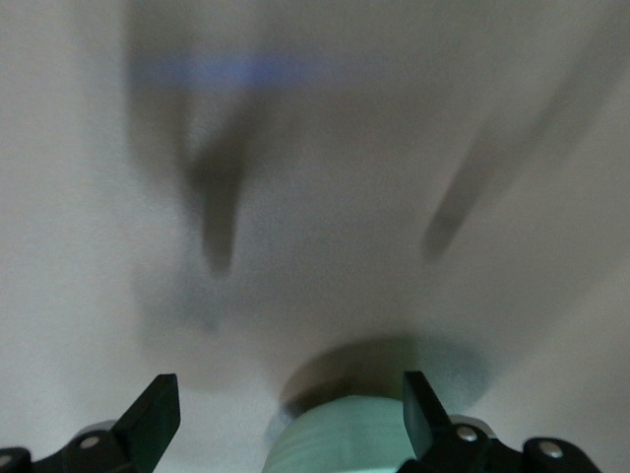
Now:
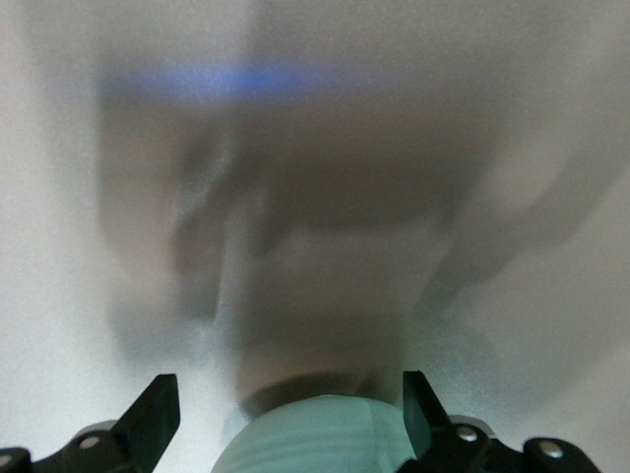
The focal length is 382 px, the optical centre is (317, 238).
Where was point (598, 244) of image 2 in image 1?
[561, 281]
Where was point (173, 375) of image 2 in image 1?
on the gripper
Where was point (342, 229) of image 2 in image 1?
[372, 276]
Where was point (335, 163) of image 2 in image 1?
[370, 234]
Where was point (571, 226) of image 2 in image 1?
[539, 270]
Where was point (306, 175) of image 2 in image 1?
[349, 243]
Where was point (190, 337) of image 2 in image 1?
[250, 355]
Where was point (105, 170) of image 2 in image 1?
[208, 243]
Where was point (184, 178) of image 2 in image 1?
[262, 247]
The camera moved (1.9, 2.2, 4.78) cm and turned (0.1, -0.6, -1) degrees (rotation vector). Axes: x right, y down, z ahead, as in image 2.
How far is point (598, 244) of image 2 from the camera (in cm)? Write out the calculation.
Match in image 1: (561, 281)
Lens distortion: small
Without the rotation = (561, 281) rotated by (-0.1, 0.6, 1) degrees = (566, 286)
Parallax in y = 286 - 244 = 42 px
Pixels from centre = 286 - 238 = 48 px
Depth = (focal length × move down - pixels from centre × move ahead) / parallax = (382 × 2.2 - 48 × 4.78) / 42 = (840.4 - 229.44) / 42 = 610.96 / 42 = 14.5 cm
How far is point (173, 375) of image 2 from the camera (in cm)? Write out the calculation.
Match in image 1: it moves with the camera, so can't triangulate
Depth by eye ≈ 14.4 cm
